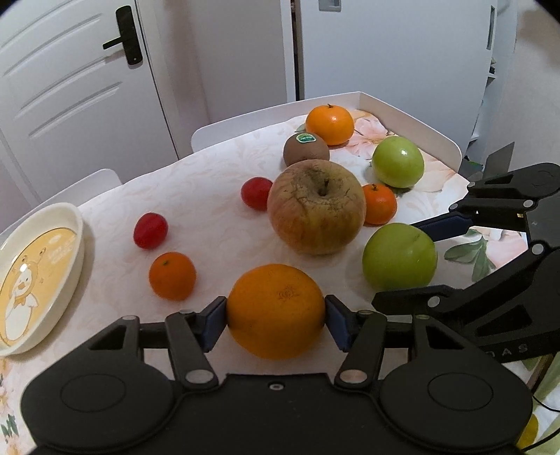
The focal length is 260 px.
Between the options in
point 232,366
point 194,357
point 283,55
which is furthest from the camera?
point 283,55

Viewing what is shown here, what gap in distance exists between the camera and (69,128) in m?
0.775

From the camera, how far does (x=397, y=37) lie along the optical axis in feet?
1.233

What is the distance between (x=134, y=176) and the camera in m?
1.117

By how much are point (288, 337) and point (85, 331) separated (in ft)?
0.581

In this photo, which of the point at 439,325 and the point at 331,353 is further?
the point at 331,353

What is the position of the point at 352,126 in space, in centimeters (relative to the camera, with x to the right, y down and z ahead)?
(9.6, -14.4, 29.6)

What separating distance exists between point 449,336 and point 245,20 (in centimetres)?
57.2

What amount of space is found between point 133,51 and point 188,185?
3.056ft

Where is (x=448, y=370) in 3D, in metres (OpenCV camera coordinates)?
(0.047, 0.036, 0.054)

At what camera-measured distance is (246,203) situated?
0.235 metres

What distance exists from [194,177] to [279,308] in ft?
0.711

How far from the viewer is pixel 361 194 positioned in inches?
6.89

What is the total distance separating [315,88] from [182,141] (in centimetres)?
91.7

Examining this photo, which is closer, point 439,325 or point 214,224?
point 439,325

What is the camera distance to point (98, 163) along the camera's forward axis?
96.7 centimetres

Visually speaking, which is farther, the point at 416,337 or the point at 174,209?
the point at 174,209

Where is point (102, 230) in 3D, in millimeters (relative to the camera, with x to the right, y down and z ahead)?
(-194, -12, 244)

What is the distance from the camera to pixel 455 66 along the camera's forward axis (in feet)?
1.620

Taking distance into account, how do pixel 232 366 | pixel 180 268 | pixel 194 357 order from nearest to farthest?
pixel 194 357 < pixel 232 366 < pixel 180 268

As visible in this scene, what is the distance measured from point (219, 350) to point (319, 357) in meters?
0.066

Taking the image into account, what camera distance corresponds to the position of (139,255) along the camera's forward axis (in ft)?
0.716

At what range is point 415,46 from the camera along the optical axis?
1.332 feet
